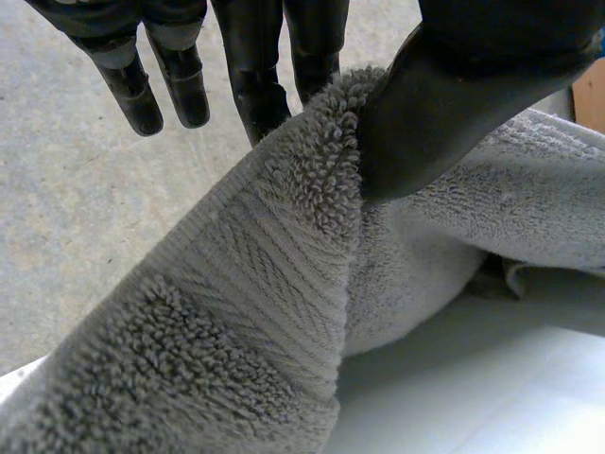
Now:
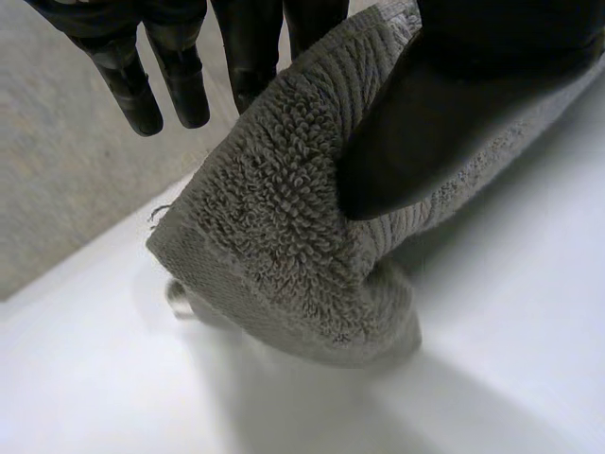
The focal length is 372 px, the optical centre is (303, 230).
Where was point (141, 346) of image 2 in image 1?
out of view
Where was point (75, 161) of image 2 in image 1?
[77, 263]
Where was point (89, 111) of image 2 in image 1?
[105, 219]
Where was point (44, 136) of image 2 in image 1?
[56, 237]
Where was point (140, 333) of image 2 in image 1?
out of view
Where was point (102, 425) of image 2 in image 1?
out of view
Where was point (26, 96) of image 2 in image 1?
[52, 200]
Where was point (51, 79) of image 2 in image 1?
[79, 189]
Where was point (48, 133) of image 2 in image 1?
[60, 235]
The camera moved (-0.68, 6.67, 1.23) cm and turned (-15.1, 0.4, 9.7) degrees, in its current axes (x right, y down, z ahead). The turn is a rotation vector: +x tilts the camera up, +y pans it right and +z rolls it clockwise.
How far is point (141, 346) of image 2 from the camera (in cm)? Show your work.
Match in image 1: out of view, so can't triangulate
Depth ≈ 28.8 cm
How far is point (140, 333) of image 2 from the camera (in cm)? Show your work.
Match in image 1: out of view, so can't triangulate
Depth ≈ 30.4 cm
